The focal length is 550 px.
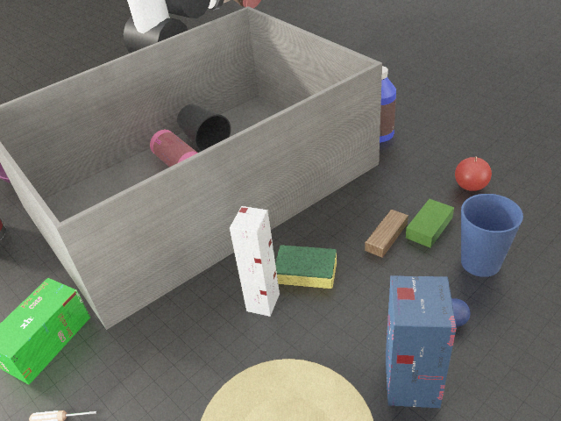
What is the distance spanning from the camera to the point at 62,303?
818mm

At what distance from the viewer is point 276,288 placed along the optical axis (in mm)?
863

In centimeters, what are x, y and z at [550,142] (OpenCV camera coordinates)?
(53.4, -13.5, 111.4)

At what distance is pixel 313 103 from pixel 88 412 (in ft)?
1.875

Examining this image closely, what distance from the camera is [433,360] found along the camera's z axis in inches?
25.60

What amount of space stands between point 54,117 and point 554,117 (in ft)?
3.322

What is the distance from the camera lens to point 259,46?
4.079ft

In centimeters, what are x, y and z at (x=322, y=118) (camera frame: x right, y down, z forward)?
(7.0, -15.5, 93.8)

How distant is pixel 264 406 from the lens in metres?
0.738

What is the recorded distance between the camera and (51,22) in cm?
185.2

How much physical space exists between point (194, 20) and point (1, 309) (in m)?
1.147

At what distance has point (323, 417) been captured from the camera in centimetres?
72.0

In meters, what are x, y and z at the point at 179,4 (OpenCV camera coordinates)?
(-0.215, -0.436, 1.170)

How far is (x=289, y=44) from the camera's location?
1145mm

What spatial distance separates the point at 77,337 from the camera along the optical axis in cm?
85.5

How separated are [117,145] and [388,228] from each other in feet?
1.968

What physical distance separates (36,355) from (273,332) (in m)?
0.346
